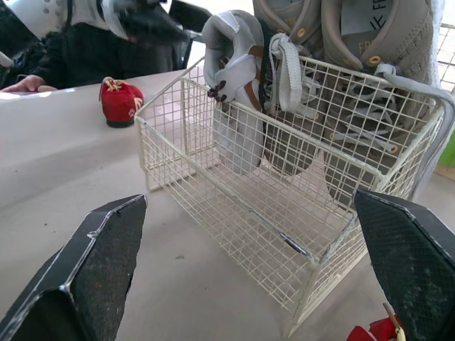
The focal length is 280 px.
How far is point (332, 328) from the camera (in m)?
0.24
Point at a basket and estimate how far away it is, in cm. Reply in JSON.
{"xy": [280, 204], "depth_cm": 36.7}
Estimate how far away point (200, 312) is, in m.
0.24
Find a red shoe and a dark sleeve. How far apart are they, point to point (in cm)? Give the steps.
Red shoe: at (122, 99), depth ≈ 49.4 cm
Dark sleeve: at (51, 69), depth ≈ 87.0 cm
Gap in the image plane ≈ 41.6 cm
Depth gap = 87.0 - 49.4 = 37.6 cm
Distance = √(gap in the image plane² + depth gap²) = √(41.6² + 37.6²) = 56.1 cm
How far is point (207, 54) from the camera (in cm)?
27.5
